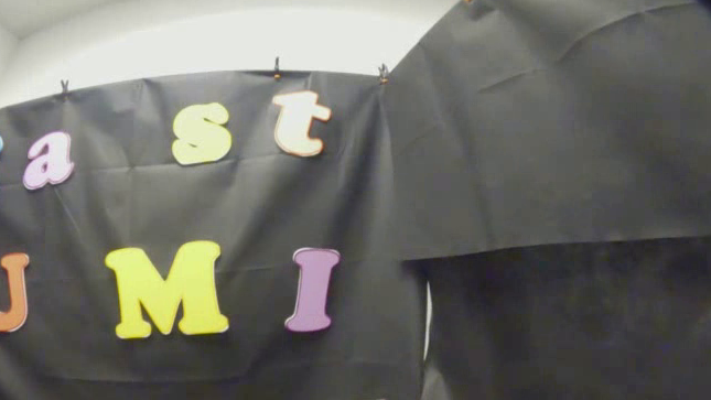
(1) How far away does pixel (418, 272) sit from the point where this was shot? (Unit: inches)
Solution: 29.6 in
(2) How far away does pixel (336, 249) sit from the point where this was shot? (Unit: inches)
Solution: 29.2 in
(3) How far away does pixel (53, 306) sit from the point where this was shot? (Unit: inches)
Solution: 20.8 in
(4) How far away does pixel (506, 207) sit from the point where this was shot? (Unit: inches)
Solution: 19.8 in
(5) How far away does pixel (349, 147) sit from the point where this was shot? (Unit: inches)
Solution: 31.8 in
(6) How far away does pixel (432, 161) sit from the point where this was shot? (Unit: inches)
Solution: 26.1 in
